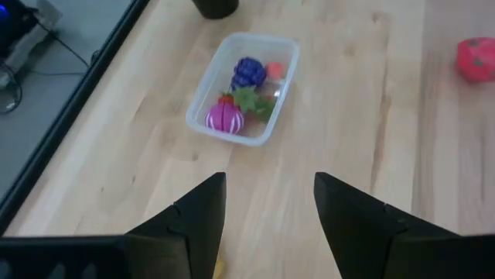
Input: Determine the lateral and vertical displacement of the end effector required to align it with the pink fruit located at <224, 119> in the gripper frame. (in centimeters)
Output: 4.4 centimeters left and 3.1 centimeters down.
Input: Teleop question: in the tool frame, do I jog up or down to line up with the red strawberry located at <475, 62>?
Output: Up.
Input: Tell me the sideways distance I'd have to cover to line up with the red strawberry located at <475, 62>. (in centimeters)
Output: 27.5 centimeters right.
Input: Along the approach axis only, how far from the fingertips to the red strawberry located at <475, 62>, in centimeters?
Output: Approximately 23.4 centimeters.
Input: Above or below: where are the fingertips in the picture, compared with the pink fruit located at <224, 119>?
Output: Below.
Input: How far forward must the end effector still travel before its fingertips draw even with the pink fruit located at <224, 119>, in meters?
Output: Approximately 0.225 meters.
